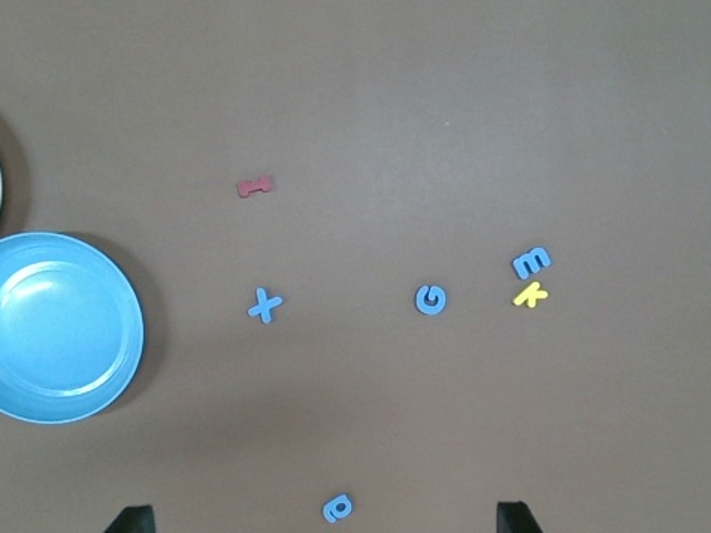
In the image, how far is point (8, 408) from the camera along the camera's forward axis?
0.591 meters

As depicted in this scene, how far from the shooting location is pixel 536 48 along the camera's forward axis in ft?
1.990

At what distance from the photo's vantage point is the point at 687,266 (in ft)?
2.054

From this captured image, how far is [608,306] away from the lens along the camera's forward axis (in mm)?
626

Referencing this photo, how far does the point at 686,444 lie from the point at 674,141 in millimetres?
340

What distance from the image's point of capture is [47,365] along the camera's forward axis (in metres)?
0.607

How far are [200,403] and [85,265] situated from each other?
0.615 ft

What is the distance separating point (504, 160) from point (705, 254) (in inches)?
9.79

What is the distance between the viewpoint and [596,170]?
61.6 centimetres

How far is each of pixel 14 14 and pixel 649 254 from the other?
700 millimetres

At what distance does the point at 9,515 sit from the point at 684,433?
0.762 metres

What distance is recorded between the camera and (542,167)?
0.615 metres

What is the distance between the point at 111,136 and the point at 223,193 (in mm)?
126

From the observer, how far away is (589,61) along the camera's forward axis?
0.609 m

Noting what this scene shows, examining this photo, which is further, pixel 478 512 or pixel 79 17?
pixel 478 512

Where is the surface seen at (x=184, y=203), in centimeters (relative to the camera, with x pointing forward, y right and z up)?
(60.6, -17.7, 6.4)

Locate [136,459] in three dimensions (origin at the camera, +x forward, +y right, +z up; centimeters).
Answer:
(62.1, -23.9, -21.1)

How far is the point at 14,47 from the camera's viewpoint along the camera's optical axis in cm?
59.2

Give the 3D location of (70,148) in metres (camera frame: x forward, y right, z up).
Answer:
(0.599, -0.290, 0.120)

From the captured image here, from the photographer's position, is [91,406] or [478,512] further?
[478,512]

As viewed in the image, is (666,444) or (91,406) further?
(666,444)
